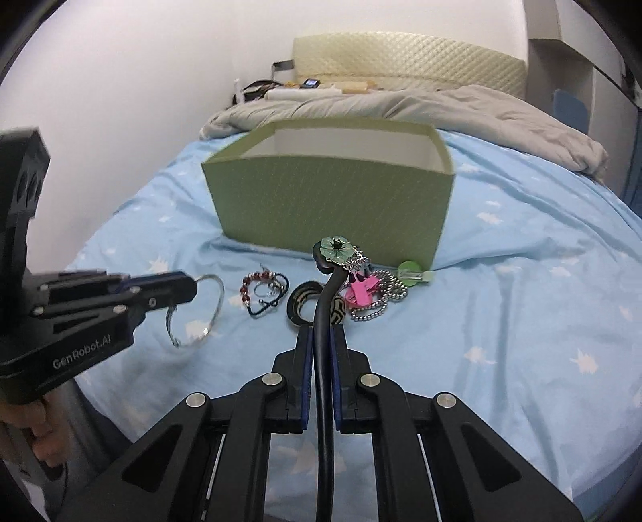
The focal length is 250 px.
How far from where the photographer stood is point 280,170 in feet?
0.678

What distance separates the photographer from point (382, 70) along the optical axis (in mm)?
1265

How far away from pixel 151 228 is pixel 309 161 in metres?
0.334

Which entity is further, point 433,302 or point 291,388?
point 433,302

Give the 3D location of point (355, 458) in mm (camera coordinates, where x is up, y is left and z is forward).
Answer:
(-120, -23, 120)

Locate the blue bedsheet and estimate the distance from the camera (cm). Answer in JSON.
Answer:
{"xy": [521, 321], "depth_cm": 16.7}

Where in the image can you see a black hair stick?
(327, 304)

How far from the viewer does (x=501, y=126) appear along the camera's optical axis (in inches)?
20.49

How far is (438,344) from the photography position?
0.173 metres

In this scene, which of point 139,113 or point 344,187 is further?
point 139,113

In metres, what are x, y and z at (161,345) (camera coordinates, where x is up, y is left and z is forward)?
(-0.074, 0.151, 0.194)

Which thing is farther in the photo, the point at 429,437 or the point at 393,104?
the point at 393,104

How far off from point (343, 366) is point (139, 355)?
8.49 inches

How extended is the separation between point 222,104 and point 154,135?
2.281 ft

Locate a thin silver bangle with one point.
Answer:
(209,309)

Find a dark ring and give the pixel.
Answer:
(304, 307)

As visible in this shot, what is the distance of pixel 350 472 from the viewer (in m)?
0.115

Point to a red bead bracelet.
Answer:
(257,287)

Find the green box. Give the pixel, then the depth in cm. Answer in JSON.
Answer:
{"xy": [329, 200], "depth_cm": 21.2}

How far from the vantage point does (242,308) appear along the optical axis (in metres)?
0.221

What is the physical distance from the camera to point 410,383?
0.152 m

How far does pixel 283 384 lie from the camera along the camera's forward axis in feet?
0.250

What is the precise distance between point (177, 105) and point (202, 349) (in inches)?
56.78
